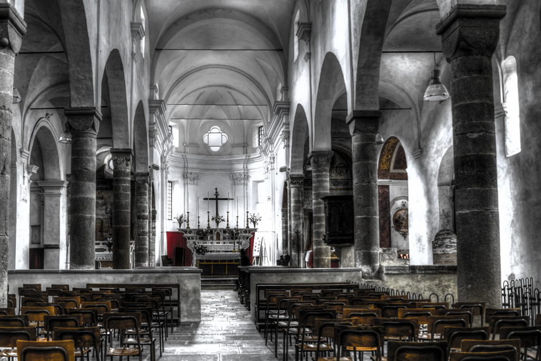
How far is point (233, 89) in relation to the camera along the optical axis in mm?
35877

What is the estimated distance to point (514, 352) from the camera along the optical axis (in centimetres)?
379

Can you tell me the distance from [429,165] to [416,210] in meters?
1.79

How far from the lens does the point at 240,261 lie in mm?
27715

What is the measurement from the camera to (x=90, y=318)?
639cm

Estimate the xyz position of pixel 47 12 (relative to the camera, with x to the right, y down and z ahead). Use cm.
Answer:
(-589, -445, 1477)

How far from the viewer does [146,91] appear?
24.1 m

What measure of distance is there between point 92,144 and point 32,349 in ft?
33.8

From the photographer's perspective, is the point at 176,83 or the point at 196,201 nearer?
the point at 176,83

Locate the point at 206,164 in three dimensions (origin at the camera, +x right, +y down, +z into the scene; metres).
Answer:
(-4.50, -1.09, 39.18)

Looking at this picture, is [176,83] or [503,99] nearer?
[503,99]

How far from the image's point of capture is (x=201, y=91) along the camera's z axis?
3662 cm

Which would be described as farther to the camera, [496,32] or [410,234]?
[410,234]

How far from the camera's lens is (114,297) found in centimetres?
888

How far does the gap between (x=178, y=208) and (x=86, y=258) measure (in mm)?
24272

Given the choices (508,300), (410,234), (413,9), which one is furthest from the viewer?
(410,234)

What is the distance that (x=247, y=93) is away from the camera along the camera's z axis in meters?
34.9

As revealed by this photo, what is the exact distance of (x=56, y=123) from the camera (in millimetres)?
24480

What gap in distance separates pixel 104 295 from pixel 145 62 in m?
16.2

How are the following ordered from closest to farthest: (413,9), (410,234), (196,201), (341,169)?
(413,9)
(410,234)
(341,169)
(196,201)

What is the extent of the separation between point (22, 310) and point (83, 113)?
7462 millimetres

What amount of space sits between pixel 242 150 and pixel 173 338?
1200 inches

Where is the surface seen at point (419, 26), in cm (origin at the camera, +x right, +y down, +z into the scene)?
(430, -447, 1722)
